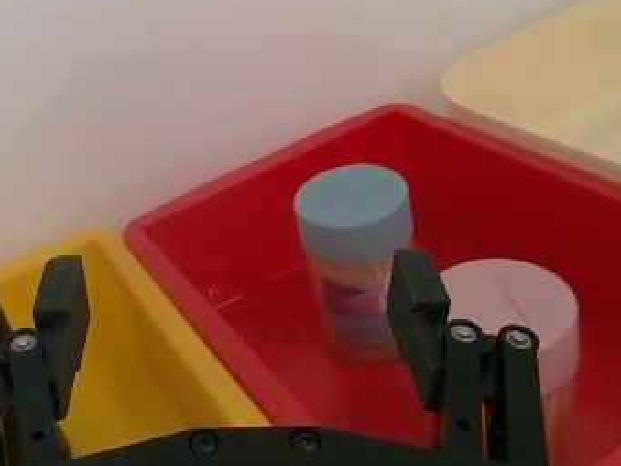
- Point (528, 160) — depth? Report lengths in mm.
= 354
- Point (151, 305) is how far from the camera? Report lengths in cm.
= 31.1
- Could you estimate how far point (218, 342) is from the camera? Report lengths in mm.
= 285
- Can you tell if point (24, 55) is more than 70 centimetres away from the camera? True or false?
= false
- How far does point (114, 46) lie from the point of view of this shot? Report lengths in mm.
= 363
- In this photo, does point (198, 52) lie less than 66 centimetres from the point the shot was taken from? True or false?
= true
